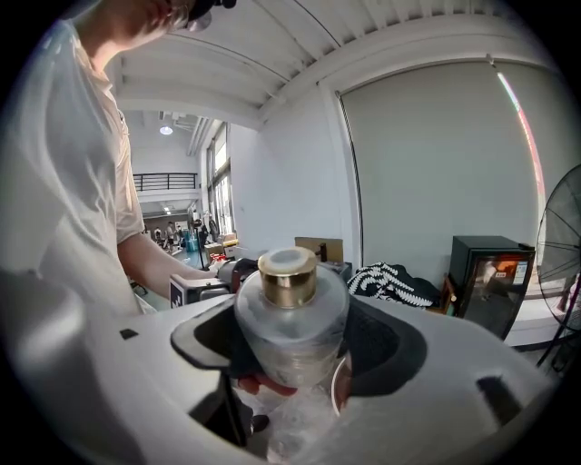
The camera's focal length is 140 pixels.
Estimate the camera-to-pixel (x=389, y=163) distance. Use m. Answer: around 1.03 meters
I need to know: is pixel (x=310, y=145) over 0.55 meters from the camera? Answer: yes
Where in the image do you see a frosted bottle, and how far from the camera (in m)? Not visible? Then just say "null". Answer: (x=293, y=322), 0.06 meters
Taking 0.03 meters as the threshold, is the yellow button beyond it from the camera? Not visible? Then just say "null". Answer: null
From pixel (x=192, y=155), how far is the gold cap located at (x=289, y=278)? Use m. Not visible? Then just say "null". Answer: around 8.31 meters
